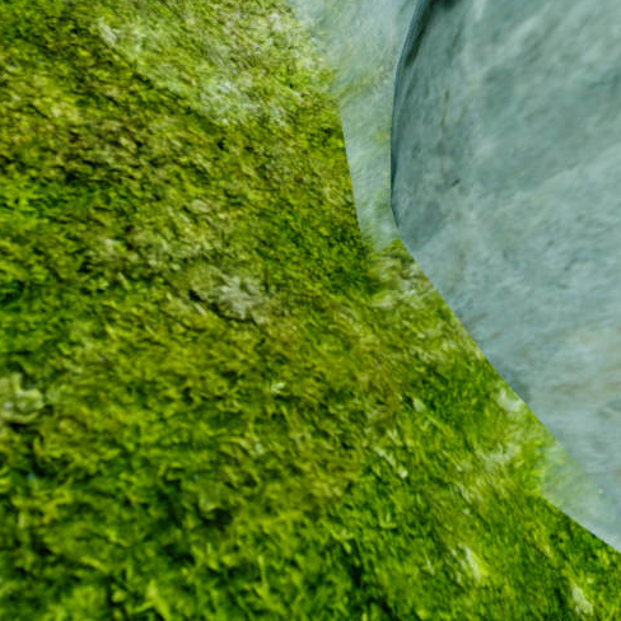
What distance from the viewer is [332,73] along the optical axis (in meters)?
0.91

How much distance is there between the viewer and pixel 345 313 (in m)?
0.71

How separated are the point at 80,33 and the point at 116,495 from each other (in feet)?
2.36

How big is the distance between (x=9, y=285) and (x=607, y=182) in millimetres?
792

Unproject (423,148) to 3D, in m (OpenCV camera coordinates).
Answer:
(0.20, -0.28, 0.69)

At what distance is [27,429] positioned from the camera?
493 mm

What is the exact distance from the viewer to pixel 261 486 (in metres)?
0.52

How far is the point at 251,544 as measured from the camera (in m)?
0.49

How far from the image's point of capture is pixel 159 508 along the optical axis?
489 millimetres

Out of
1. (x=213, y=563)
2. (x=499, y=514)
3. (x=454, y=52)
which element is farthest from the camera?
(x=499, y=514)

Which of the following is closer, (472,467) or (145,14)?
(472,467)

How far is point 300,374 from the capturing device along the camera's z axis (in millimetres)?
611

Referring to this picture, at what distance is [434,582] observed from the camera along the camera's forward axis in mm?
539

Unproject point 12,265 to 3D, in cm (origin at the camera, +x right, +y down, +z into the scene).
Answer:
(-38, -6, 55)

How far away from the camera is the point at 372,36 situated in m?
0.88

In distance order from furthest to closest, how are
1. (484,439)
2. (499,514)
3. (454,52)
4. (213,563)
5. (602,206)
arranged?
1. (484,439)
2. (499,514)
3. (454,52)
4. (602,206)
5. (213,563)

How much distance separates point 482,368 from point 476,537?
10.6 inches

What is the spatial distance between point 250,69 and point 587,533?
1.09m

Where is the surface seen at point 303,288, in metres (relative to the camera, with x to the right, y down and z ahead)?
(-0.01, -0.04, 0.69)

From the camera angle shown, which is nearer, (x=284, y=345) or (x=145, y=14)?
(x=284, y=345)

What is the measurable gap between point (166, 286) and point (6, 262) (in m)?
0.19

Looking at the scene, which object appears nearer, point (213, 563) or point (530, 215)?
point (213, 563)

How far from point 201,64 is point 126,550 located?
81 cm
